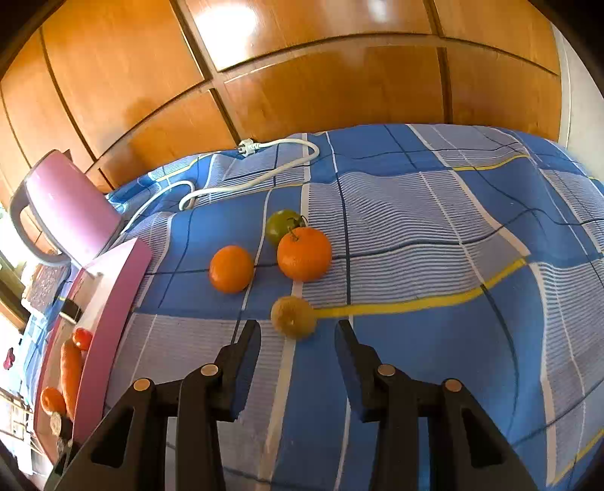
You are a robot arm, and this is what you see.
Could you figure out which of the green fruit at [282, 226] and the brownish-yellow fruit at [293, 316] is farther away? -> The green fruit.
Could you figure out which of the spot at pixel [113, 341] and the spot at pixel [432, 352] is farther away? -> The spot at pixel [113, 341].
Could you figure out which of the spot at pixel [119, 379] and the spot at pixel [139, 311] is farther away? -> The spot at pixel [139, 311].
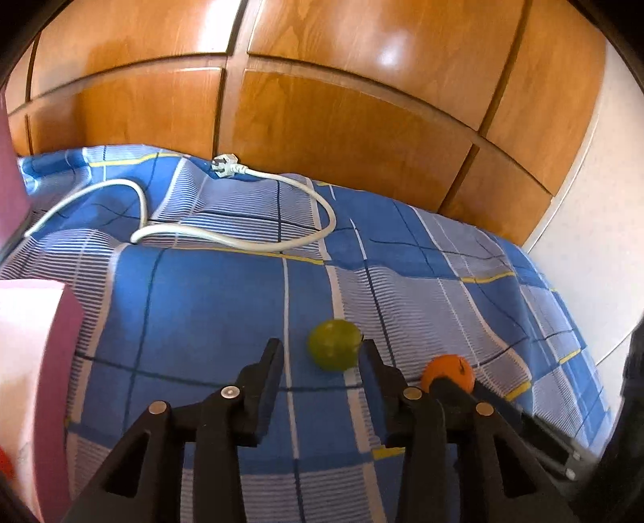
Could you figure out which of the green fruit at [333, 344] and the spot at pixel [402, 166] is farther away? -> The spot at pixel [402, 166].
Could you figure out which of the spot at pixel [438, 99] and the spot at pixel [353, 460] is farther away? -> The spot at pixel [438, 99].
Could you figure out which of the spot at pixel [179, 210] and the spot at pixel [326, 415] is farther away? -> The spot at pixel [179, 210].
